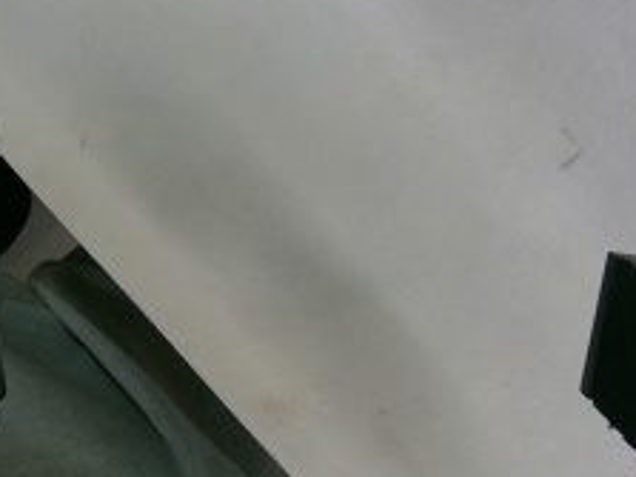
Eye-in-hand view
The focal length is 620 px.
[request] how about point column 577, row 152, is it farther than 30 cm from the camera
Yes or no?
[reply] No.
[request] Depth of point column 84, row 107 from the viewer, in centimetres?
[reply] Approximately 13.8 cm.
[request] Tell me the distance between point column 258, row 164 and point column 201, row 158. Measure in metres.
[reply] Straight line: 0.013 m.
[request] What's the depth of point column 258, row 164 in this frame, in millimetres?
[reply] Point column 258, row 164 sits about 139 mm away.
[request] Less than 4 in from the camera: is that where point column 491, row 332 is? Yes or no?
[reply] No.
